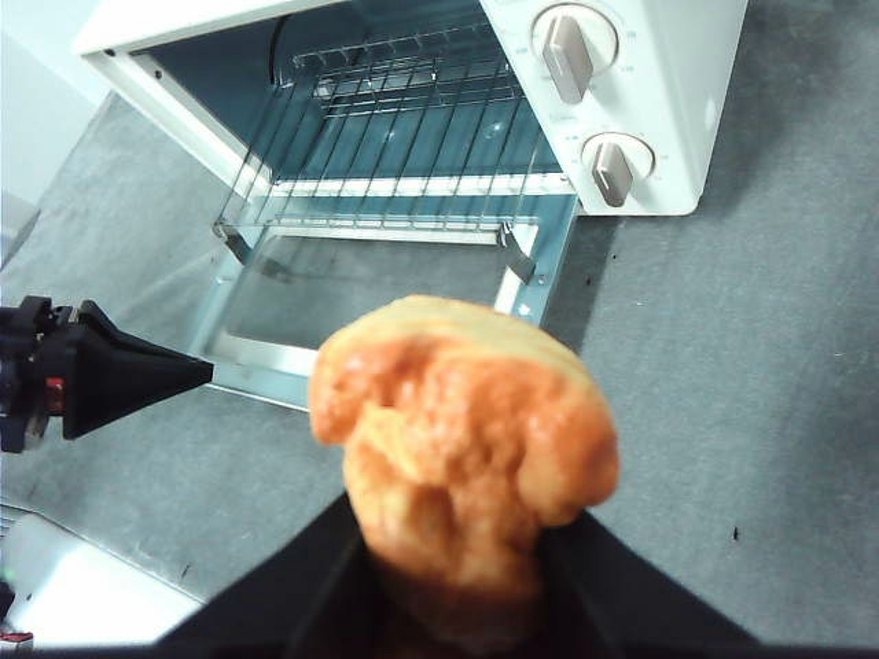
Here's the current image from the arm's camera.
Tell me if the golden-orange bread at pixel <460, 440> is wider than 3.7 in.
No
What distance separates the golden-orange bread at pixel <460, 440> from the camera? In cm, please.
8.2
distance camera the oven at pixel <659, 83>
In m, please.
0.265
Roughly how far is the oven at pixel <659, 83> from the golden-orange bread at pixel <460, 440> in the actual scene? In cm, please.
23.5
